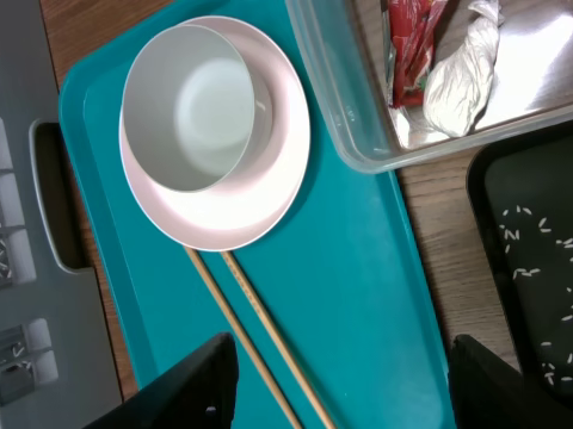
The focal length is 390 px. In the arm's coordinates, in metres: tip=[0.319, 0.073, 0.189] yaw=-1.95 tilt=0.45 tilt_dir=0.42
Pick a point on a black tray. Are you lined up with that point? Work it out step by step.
Black tray: pixel (529, 172)
Going straight down, the gripper lands at: (431, 230)
Error right in the image ≈ 0.061 m
Error up in the image ≈ 0.044 m
Image right, in the arm's axes = (cos(yaw), sin(yaw)) = (cos(-1.95), sin(-1.95)) = (-0.370, -0.929)
Image up, in the arm's axes = (-sin(yaw), cos(yaw)) = (0.929, -0.370)
Move = error right · image right + error up · image up = 0.061 · (-0.370, -0.929) + 0.044 · (0.929, -0.370) = (0.018, -0.073) m
Goal = tip + move = (0.319, 0.073) + (0.018, -0.073) = (0.337, 0.000) m
Length of the move = √(0.018² + (-0.073)²) = 0.075 m
Lined up (within 0.02 m)? 0.075 ≥ 0.02, so no
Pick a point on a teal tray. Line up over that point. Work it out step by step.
Teal tray: pixel (333, 267)
Going straight down, the gripper lands at: (431, 230)
Error right in the image ≈ -0.074 m
Error up in the image ≈ -0.034 m
Image right, in the arm's axes = (cos(yaw), sin(yaw)) = (cos(-1.95), sin(-1.95)) = (-0.370, -0.929)
Image up, in the arm's axes = (-sin(yaw), cos(yaw)) = (0.929, -0.370)
Move = error right · image right + error up · image up = -0.074 · (-0.370, -0.929) + (-0.034) · (0.929, -0.370) = (-0.004, 0.081) m
Goal = tip + move = (0.319, 0.073) + (-0.004, 0.081) = (0.315, 0.154) m
Length of the move = √((-0.004)² + 0.081²) = 0.081 m
Already lined up (within 0.02 m)? 0.081 ≥ 0.02, so no
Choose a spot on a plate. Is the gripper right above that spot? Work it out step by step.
Plate: pixel (219, 218)
Going straight down, the gripper lands at: (431, 230)
Error right in the image ≈ -0.178 m
Error up in the image ≈ 0.000 m
Image right, in the arm's axes = (cos(yaw), sin(yaw)) = (cos(-1.95), sin(-1.95)) = (-0.370, -0.929)
Image up, in the arm's axes = (-sin(yaw), cos(yaw)) = (0.929, -0.370)
Move = error right · image right + error up · image up = -0.178 · (-0.370, -0.929) + 0.000 · (0.929, -0.370) = (0.066, 0.165) m
Goal = tip + move = (0.319, 0.073) + (0.066, 0.165) = (0.385, 0.238) m
Length of the move = √(0.066² + 0.165²) = 0.178 m
Lined up (within 0.02 m)? 0.178 ≥ 0.02, so no
